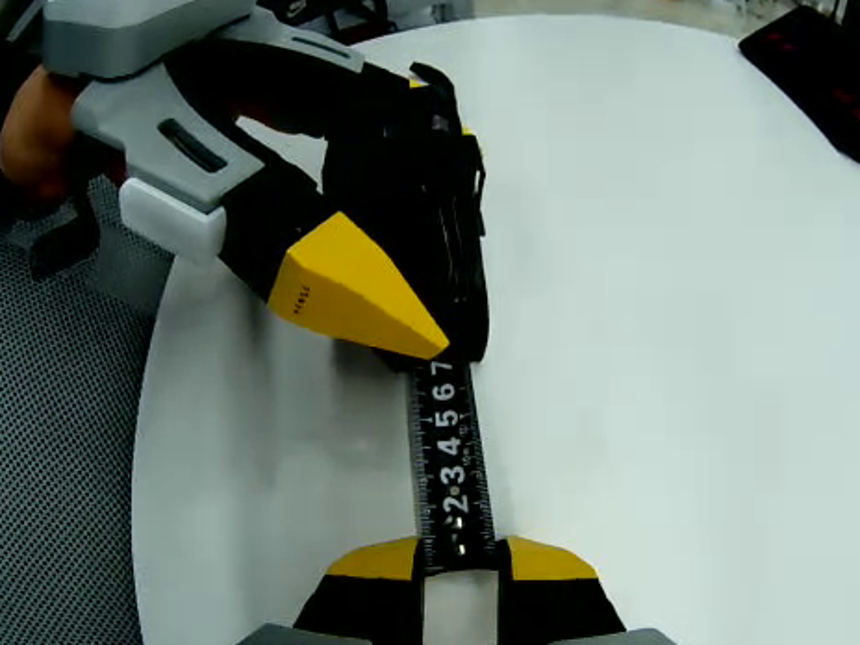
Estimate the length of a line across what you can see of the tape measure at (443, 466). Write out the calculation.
Real size ≈ 2.1 cm
Edge pixels: (413, 470), (483, 462)
Size in the image = √((483 − 413)² + (470 − 462)²) = 70 px
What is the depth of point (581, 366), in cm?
14.8
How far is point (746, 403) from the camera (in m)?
0.132
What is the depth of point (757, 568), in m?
0.102
